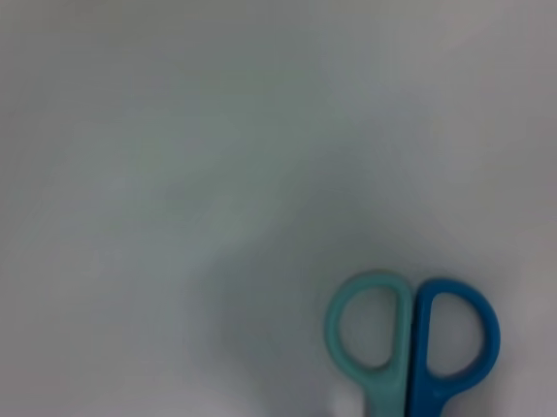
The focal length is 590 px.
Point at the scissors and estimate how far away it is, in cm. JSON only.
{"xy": [400, 388], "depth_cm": 18.1}
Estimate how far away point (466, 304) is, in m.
0.18
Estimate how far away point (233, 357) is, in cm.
18.7
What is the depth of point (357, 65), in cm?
18.9
